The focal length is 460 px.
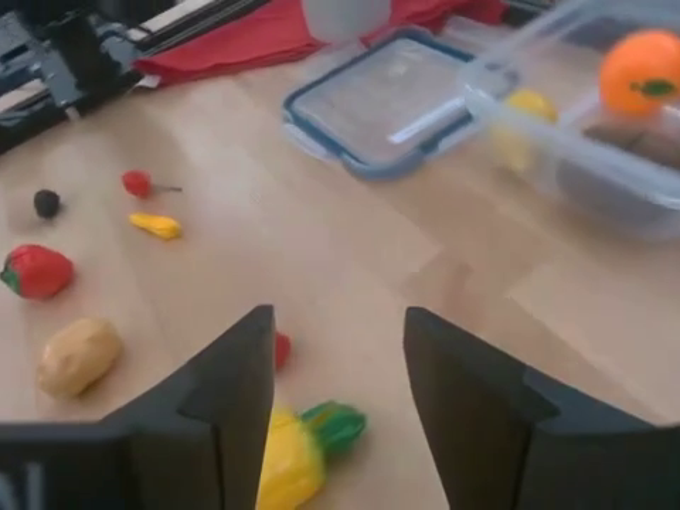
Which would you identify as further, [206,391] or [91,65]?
[91,65]

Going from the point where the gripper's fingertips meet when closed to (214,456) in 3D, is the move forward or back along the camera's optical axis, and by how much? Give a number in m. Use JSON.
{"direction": "back", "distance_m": 0.054}

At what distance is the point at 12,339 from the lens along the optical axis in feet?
1.12

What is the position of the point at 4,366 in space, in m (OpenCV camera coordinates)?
(-0.253, 0.084, 0.326)

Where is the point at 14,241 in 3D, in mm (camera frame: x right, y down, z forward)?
(-320, -13, 426)

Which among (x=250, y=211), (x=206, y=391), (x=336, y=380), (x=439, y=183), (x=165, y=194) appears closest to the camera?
(x=206, y=391)

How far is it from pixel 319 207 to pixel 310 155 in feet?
0.22

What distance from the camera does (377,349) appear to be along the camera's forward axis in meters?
0.27

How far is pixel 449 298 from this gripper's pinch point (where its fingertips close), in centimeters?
18.8

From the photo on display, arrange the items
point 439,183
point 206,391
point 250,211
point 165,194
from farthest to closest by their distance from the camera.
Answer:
point 165,194, point 250,211, point 439,183, point 206,391

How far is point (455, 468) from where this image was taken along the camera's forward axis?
0.287ft

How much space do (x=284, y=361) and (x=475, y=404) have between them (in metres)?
0.21

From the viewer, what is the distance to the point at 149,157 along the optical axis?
0.47 meters

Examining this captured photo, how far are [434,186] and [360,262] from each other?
3.39 inches

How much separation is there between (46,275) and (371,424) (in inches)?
11.07

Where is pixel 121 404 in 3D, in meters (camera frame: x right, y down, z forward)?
(-0.141, 0.096, 0.285)

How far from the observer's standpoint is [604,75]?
0.34 meters

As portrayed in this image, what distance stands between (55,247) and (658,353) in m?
0.46

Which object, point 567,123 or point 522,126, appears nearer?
point 522,126

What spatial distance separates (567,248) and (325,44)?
366 millimetres

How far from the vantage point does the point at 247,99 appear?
19.46 inches

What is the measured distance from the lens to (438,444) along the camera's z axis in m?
0.10

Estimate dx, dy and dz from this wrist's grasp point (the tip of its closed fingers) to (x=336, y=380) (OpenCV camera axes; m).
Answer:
(-0.004, 0.054, 0.156)

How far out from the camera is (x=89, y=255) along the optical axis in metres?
0.39

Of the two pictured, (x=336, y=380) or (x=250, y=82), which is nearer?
(x=336, y=380)

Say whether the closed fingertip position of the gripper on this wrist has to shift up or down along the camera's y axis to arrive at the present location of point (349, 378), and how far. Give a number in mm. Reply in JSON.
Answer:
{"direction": "down", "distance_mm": 53}

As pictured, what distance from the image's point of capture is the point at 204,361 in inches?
2.83
